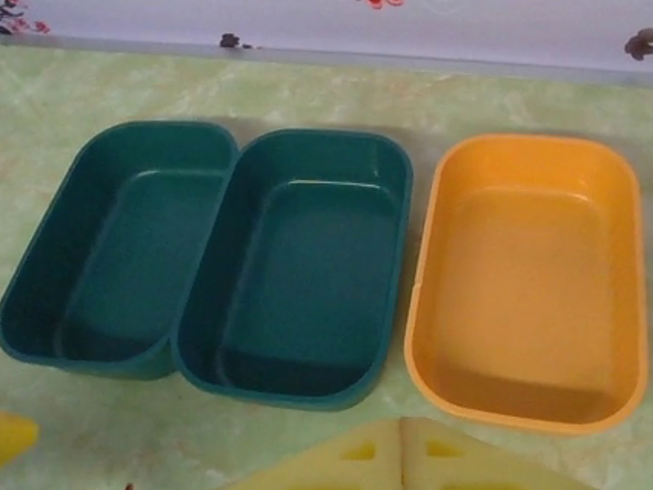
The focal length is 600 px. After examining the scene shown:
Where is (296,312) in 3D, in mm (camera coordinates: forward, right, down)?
(522, -24, 57)

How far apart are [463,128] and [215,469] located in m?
0.385

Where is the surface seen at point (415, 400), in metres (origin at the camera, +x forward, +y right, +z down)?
(0.465, 0.070, 0.121)

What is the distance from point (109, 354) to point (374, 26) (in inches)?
17.27

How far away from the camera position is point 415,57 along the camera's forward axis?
675mm

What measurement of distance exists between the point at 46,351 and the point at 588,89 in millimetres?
570

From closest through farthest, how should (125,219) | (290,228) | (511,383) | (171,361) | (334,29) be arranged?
1. (511,383)
2. (171,361)
3. (290,228)
4. (125,219)
5. (334,29)

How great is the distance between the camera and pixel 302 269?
542 millimetres

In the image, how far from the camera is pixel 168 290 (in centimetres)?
56.3

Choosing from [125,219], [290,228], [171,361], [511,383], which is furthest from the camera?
[125,219]

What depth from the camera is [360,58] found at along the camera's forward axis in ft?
2.254

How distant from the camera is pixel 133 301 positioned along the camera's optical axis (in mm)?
565

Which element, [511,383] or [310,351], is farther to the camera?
[310,351]

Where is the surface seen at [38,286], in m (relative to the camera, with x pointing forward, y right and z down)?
(0.544, -0.248, 0.035)

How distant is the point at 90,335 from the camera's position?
1.822 feet

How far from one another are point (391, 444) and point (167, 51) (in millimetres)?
772

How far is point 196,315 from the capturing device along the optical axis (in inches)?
19.12

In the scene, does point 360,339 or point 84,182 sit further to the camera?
point 84,182

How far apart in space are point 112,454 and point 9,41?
645mm

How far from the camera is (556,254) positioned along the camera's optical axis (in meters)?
0.495

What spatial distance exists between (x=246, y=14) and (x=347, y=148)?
275 millimetres

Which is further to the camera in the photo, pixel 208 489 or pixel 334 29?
pixel 334 29

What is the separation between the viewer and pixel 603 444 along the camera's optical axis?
0.417 meters
